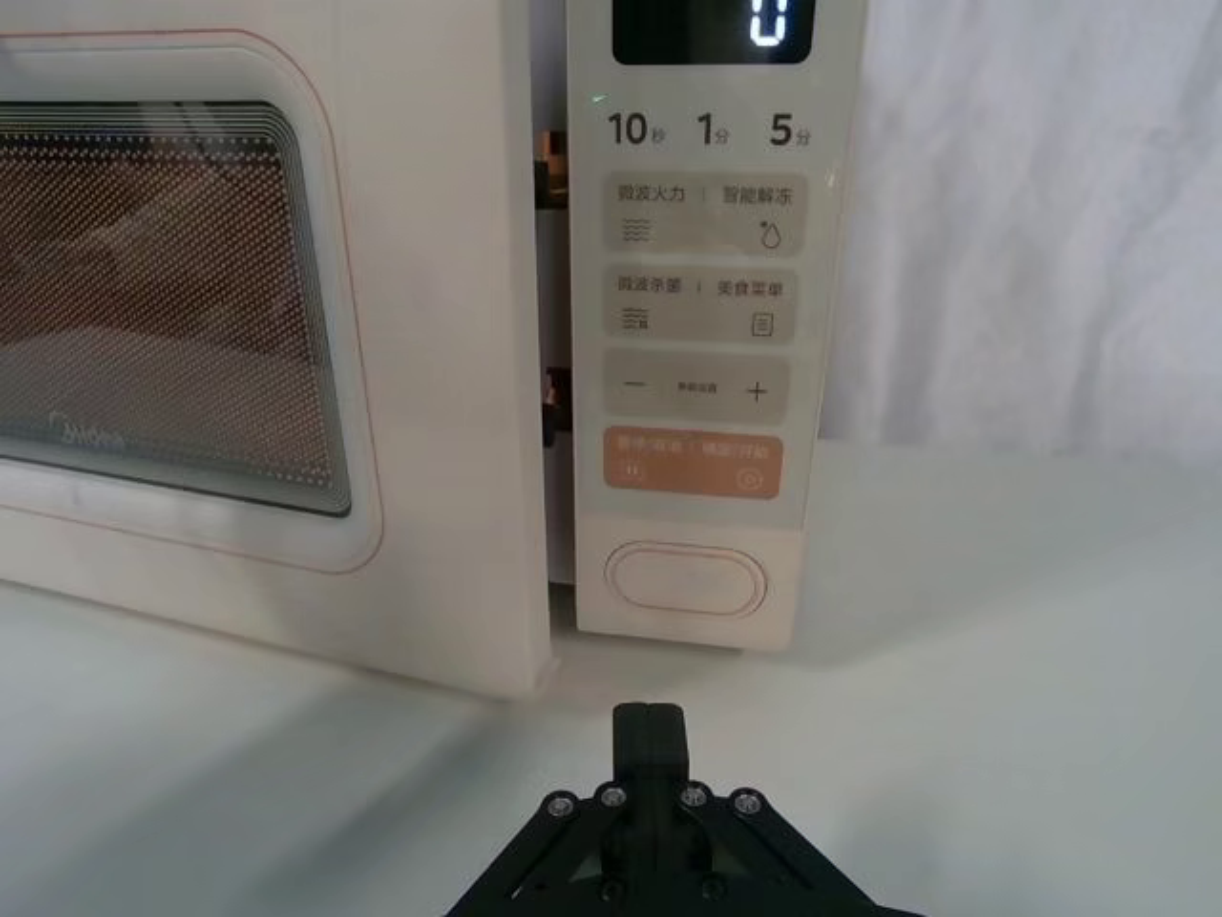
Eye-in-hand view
Input: Which of the control panel @ (697, 287) and the button @ (686, 579) is at the greater distance from the camera?
Output: button
Input: Please estimate the real-world length of the button @ (686, 579), taking its longest visible dimension. Report lengths in inches. Round it. Number only.
Output: 2
Input: Find the depth of the orange key @ (697, 465). Report lengths in inches. Round it. Number only.
Output: 10
